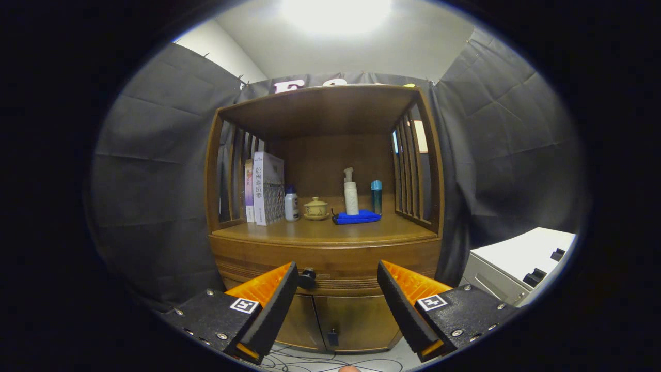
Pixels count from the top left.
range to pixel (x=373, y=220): 47 cm.
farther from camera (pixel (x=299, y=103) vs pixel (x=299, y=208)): Pixel (x=299, y=208).
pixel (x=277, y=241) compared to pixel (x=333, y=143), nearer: Pixel (x=277, y=241).
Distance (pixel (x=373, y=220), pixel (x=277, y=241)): 28 cm.
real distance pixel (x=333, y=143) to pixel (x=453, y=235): 104 cm.
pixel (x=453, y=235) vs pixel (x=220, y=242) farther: Pixel (x=453, y=235).
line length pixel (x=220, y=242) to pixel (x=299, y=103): 43 cm.
